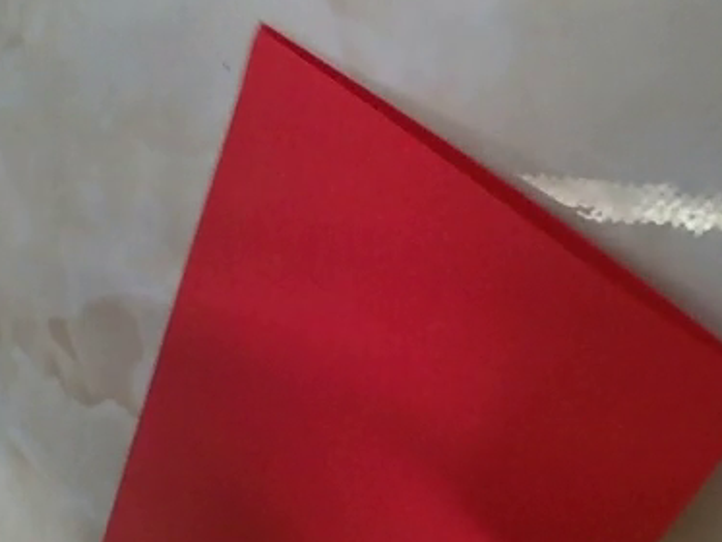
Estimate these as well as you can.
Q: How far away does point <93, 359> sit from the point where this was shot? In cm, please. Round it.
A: About 17 cm.
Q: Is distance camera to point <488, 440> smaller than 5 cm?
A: No
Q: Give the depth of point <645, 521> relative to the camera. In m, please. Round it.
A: It's about 0.09 m away.
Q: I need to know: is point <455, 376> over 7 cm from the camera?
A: Yes
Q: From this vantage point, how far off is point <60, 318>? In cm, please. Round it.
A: I'd estimate 18 cm.
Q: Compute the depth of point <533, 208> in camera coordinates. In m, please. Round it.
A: About 0.10 m from the camera.
